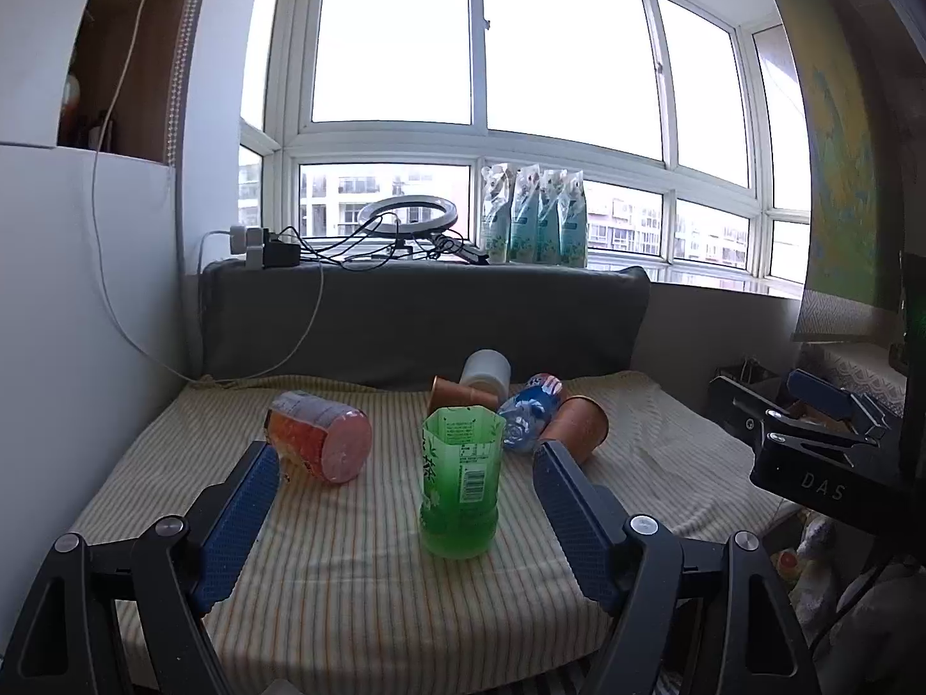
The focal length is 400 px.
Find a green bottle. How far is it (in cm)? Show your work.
Position in the image: (451, 526)
Edges: (423, 481), (498, 483)
Size in pixels = sqrt((498 - 423)**2 + (483 - 481)**2) = 75 px
Actual size ~ 5.5 cm
Depth = focal length * actual size / size in pixels = 400 * 5.5 / 75 = 29.3 cm
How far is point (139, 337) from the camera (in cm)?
50.3
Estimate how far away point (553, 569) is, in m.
0.267
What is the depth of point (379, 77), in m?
1.216
